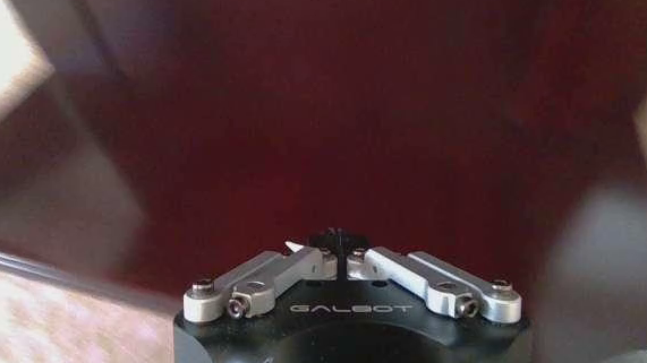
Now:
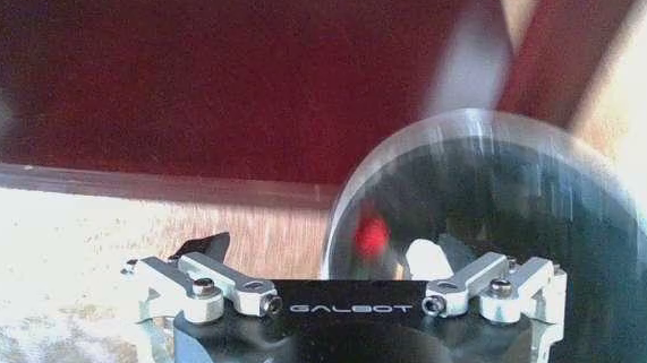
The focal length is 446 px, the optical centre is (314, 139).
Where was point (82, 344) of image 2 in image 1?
out of view
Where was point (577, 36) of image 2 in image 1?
out of view
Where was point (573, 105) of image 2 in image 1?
out of view
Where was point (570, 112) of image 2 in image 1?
out of view
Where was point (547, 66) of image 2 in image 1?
out of view
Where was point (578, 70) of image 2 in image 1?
out of view
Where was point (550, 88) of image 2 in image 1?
out of view
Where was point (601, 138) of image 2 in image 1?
out of view
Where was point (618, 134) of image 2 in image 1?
out of view
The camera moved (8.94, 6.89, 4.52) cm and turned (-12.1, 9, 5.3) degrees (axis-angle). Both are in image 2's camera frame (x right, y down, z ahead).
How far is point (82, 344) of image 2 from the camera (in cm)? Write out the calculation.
In image 1: out of view, so can't triangulate
Depth by eye ~ 49.8 cm
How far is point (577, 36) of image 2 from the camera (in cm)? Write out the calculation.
In image 1: out of view, so can't triangulate
Depth by eye ~ 33.8 cm
